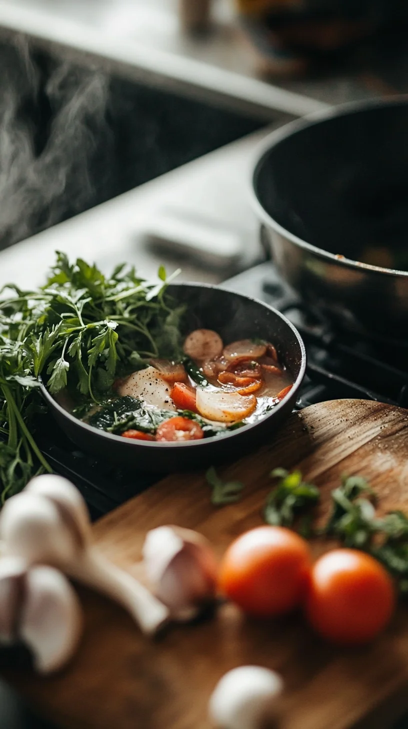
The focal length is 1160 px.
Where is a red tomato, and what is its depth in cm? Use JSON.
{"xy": [349, 597], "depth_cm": 75.4}
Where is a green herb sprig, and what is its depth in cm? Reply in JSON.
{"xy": [288, 498], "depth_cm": 85.8}
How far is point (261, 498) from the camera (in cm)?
88.1
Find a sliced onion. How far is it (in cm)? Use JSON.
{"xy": [224, 405], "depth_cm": 95.7}
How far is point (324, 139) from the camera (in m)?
1.266
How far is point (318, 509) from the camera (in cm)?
86.6
